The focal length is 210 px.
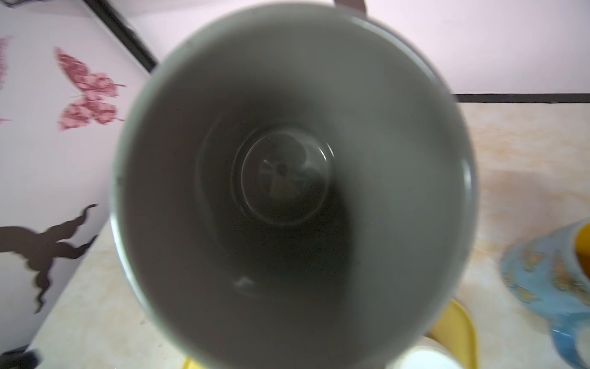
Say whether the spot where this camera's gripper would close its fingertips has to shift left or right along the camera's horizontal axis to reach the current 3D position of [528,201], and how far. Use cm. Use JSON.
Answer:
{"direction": "right", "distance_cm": 35.8}

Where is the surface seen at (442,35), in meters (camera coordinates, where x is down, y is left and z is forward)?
(-0.239, -0.286, 0.377)

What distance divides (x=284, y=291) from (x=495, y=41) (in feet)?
1.73

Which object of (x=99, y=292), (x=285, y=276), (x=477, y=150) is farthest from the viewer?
(x=99, y=292)

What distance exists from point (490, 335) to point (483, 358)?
1.03 inches

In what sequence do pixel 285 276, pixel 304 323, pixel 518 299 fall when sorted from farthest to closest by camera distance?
pixel 518 299, pixel 285 276, pixel 304 323

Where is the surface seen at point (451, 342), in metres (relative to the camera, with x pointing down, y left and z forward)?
(0.197, -0.208, 0.259)

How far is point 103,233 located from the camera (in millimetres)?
527

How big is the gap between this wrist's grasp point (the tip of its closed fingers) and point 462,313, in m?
0.30

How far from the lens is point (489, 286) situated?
276 mm

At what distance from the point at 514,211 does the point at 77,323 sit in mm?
818

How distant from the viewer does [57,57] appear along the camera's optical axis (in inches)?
18.53

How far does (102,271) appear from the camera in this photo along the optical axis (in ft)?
1.55

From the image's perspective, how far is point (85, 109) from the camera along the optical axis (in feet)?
1.73

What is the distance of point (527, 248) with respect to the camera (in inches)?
9.50

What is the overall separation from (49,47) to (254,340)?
0.72 metres

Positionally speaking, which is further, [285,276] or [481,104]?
[481,104]

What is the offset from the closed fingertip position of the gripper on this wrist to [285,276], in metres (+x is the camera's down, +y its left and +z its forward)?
(-0.008, -0.001, -0.003)

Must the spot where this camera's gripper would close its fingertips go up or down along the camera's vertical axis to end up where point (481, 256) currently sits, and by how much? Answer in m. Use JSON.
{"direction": "down", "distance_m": 0.058}

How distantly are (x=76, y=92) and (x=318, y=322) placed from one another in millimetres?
727

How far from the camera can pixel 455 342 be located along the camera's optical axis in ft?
0.85

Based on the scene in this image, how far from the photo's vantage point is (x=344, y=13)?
0.152 feet

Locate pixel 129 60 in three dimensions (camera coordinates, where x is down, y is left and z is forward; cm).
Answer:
(-31.1, 45.7, 60.1)

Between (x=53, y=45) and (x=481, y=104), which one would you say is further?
(x=53, y=45)

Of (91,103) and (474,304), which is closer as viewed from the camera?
(474,304)

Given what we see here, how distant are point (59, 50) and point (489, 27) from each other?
87.4cm

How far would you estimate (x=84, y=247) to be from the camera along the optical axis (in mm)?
560
